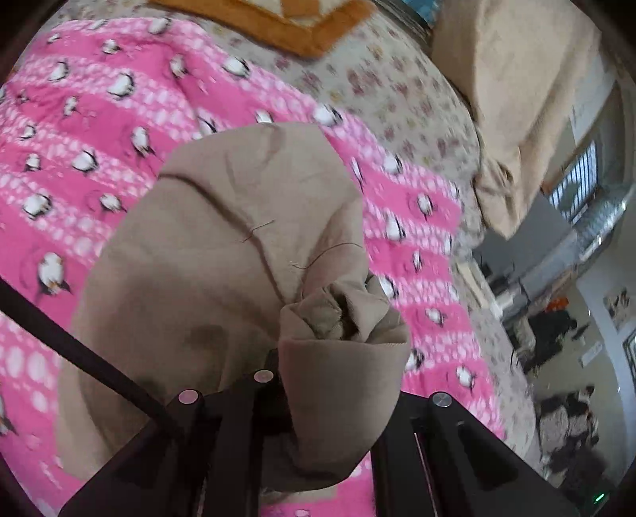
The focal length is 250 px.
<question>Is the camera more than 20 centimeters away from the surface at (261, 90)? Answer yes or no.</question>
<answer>yes</answer>
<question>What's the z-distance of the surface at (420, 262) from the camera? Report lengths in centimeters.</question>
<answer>about 50.2 centimeters</answer>
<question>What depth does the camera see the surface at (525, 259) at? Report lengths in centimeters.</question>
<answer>about 71.3 centimeters</answer>
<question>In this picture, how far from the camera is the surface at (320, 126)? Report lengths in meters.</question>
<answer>about 0.356 meters</answer>
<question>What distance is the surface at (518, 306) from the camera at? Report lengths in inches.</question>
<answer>about 38.3 inches</answer>
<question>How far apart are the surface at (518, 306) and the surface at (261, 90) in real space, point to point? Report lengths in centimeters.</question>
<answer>about 142.2 centimeters</answer>
